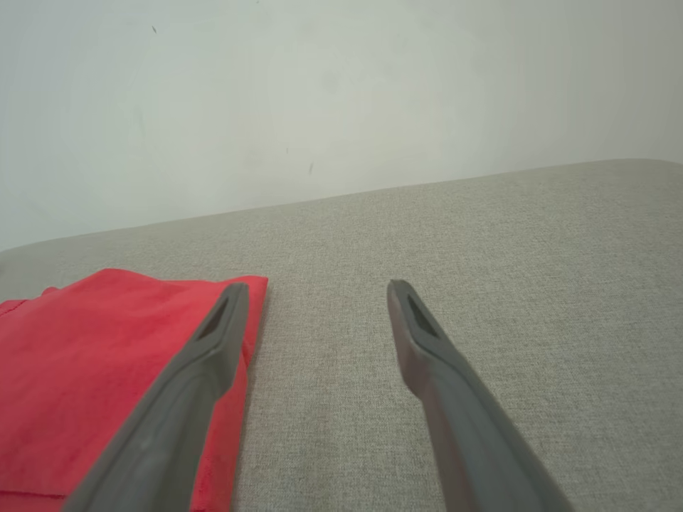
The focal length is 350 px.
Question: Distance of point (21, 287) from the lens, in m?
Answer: 0.367 meters

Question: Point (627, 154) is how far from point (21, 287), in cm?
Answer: 84.7 centimeters

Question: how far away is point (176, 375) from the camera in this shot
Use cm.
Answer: 7.3 centimeters

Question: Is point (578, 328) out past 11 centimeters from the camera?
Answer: yes

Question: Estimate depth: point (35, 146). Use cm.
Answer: 62.8 centimeters

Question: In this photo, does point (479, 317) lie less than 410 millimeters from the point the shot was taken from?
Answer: yes

